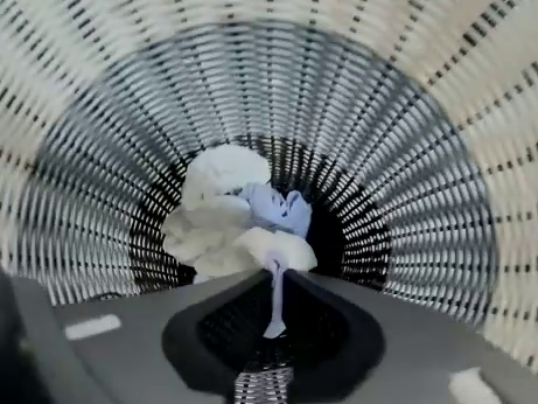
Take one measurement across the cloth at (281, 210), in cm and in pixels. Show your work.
Physical size ≈ 9.8 cm
Edge pixels: (247, 202), (311, 217)
Size in pixels = √((311 − 247)² + (217 − 202)²) = 66 px
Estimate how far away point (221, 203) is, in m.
0.25
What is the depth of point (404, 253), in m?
0.18
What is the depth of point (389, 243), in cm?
20.6
